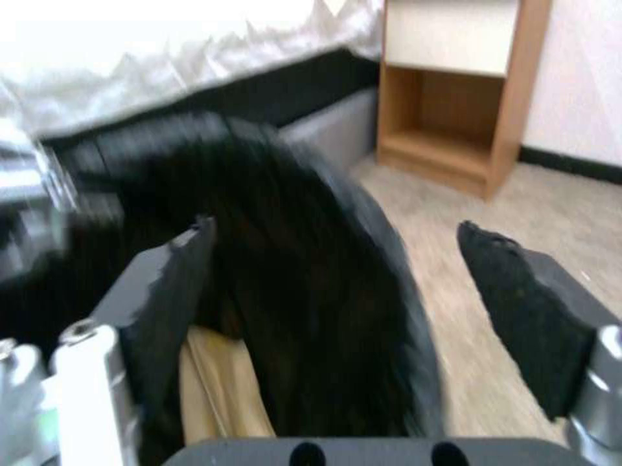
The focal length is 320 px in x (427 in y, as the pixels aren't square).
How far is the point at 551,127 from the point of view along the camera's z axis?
41.92 inches

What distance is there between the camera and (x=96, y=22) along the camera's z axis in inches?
19.52

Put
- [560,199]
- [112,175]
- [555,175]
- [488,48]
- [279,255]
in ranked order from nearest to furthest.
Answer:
[112,175] → [279,255] → [488,48] → [560,199] → [555,175]

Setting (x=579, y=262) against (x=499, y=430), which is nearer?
(x=499, y=430)

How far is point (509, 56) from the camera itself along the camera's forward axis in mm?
824

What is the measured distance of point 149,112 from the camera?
2.053 ft

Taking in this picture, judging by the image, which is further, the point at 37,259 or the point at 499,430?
the point at 499,430

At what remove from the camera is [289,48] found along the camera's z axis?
0.814 m

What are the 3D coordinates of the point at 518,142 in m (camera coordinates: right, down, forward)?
(0.703, -0.244, 1.074)

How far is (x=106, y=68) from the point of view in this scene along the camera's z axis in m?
0.525

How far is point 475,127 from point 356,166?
456 millimetres

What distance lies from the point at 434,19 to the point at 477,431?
83.2 centimetres

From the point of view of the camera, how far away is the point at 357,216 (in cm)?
19.8

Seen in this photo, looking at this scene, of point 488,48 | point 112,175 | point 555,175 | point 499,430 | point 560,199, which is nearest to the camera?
point 112,175

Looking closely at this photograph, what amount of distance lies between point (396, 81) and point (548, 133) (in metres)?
0.530

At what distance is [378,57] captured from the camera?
1.139 m

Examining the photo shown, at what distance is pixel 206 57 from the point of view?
0.649 m

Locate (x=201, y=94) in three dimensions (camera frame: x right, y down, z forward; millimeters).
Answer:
(-245, -237, 700)

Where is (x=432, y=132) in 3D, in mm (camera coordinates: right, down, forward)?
(461, -301, 1209)

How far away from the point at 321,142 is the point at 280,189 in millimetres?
785

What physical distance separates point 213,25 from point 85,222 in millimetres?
550

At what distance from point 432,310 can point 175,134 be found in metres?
0.579

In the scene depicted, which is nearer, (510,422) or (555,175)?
(510,422)
